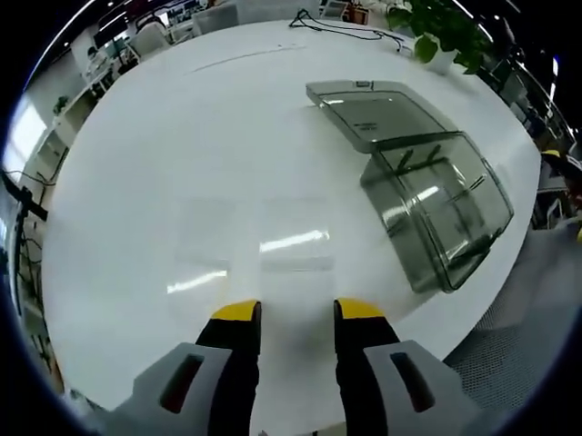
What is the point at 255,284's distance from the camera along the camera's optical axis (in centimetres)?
12.8

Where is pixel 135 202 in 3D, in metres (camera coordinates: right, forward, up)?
(-0.172, 0.152, 0.016)

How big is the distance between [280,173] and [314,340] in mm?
136

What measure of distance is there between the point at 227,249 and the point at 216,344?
8.2cm

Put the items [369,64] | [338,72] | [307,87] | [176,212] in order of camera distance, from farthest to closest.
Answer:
[369,64], [338,72], [307,87], [176,212]

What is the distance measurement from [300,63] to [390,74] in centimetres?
18.5

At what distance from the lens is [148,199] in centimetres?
15.4

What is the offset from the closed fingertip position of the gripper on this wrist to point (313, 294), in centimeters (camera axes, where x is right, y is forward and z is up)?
(0.9, 1.1, 0.4)

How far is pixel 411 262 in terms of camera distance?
0.123 metres

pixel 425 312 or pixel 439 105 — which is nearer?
pixel 425 312

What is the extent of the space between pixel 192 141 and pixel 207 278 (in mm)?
153

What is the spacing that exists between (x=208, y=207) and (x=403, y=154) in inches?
7.06

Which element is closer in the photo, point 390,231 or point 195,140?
point 390,231

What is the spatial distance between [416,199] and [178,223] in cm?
22.0

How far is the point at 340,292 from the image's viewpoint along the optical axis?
0.415ft

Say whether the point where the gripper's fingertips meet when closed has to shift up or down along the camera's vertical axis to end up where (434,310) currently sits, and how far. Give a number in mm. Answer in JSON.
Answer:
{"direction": "down", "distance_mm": 22}

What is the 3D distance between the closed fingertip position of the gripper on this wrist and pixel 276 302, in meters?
0.018

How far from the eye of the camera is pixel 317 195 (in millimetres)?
157

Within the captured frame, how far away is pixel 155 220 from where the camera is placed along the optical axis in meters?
0.145

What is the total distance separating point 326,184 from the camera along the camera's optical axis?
16.1 cm

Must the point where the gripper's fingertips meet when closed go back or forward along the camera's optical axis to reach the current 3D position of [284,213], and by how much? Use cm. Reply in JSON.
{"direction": "forward", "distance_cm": 3.5}

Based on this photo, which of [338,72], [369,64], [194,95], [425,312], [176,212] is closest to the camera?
[425,312]

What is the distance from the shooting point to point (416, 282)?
0.127m

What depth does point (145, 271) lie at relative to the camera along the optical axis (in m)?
0.126

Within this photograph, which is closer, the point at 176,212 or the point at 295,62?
the point at 176,212

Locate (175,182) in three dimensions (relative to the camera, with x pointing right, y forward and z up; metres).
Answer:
(-0.119, 0.161, 0.034)

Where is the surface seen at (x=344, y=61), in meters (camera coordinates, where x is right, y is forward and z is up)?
(0.098, 0.285, 0.316)
